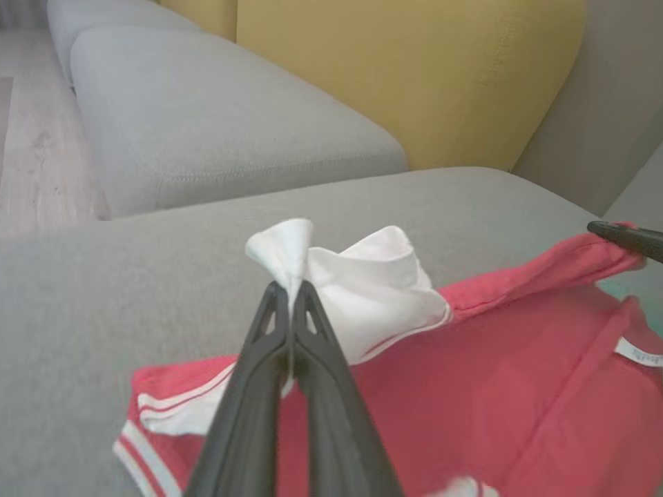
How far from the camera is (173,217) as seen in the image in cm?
32.2

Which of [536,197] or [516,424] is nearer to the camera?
[516,424]

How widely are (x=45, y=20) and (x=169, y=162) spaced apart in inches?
125.01

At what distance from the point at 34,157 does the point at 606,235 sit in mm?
1420

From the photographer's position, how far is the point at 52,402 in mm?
158

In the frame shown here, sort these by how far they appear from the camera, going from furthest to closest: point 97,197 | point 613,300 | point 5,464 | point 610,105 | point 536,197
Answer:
point 97,197 > point 610,105 > point 536,197 > point 613,300 > point 5,464

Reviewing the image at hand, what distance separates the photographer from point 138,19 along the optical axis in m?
1.238

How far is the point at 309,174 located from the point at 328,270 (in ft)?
1.562

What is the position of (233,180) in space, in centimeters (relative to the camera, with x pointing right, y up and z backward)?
(-14.7, 10.3, -50.1)

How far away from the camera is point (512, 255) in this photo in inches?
15.04

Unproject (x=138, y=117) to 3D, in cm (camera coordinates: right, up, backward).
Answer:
(-33.4, 23.0, -55.5)

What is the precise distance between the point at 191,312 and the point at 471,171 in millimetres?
557

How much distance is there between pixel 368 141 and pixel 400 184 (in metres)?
0.228

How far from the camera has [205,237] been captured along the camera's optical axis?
0.300 m

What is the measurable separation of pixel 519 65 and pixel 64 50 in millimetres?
1551

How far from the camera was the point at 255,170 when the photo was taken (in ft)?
1.715

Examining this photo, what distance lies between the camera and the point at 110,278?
0.771 feet

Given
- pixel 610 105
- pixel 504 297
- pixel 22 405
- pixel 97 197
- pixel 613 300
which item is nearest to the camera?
pixel 22 405

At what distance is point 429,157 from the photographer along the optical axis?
0.769 m

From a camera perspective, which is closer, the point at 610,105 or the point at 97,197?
the point at 610,105

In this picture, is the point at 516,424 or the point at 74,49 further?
the point at 74,49

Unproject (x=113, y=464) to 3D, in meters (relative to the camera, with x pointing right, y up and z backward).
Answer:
(-0.106, -0.106, -0.145)

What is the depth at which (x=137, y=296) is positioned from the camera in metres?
0.227
